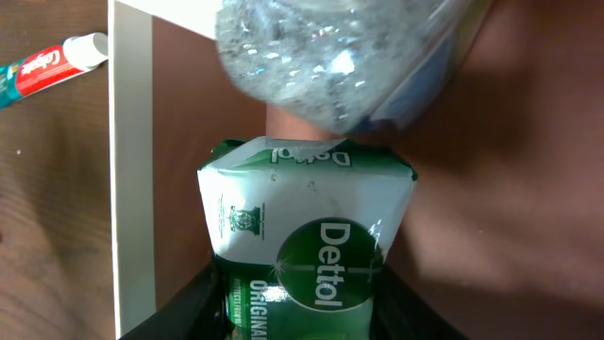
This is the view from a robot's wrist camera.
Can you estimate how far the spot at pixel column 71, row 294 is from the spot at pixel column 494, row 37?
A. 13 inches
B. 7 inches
A
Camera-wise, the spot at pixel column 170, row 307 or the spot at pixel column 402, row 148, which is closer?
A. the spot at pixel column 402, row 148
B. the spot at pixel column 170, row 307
B
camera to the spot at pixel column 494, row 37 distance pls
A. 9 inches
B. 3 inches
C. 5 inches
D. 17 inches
C
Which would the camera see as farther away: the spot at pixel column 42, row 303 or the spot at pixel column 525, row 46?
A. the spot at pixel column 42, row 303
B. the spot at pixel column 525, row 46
A
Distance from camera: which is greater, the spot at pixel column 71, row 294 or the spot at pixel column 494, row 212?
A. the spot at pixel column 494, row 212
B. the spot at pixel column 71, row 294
B
